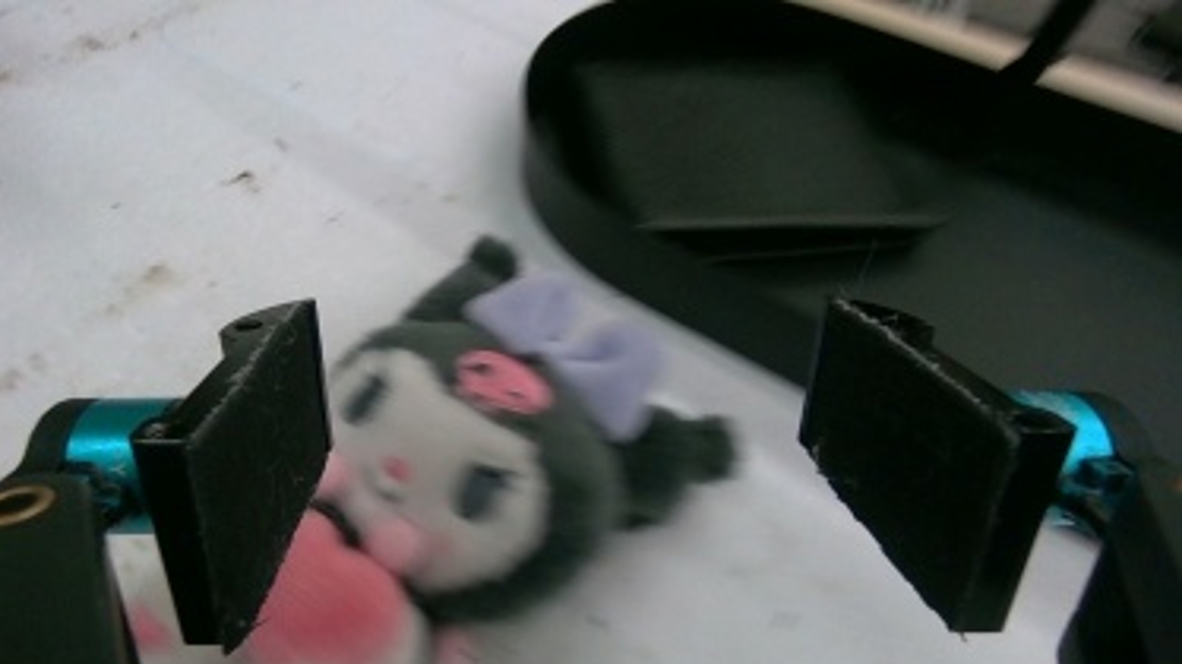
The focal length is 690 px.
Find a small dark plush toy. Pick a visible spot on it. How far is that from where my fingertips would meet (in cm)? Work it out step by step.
Where the fingertips would meet: pixel (565, 419), depth ≈ 11.2 cm
Small dark plush toy: pixel (510, 450), depth ≈ 12.8 cm
Ahead = object depth − fingertip depth = 12.8 − 11.2 = 1.6 cm
Right of the fingertips ≈ -0.9 cm
Down from the fingertips ≈ 0.7 cm
Straight-line distance = √(ahead² + right² + down²) = √(1.6² + (-0.9)² + 0.7²) = 2.0 cm
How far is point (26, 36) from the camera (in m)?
0.296
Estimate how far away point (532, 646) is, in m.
0.157
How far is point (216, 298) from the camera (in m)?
0.214
